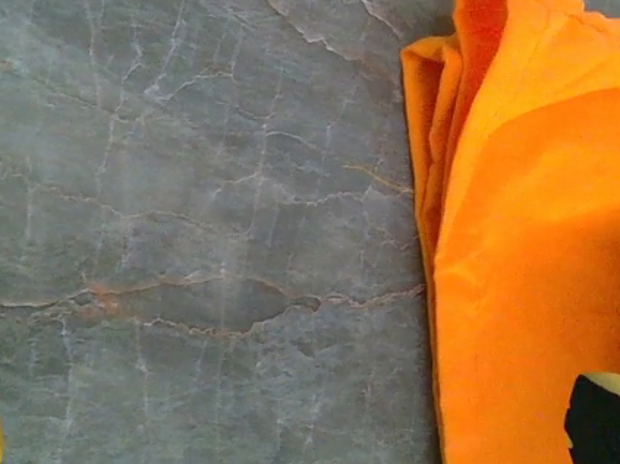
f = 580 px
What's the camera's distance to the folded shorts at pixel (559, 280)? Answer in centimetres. 24.3 centimetres
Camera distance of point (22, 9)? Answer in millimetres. 129 millimetres
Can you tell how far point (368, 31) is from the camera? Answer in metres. 0.190 metres
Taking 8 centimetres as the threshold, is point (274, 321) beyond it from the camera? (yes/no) yes
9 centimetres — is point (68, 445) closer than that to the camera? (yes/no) no
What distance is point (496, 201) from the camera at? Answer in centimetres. 21.7 centimetres
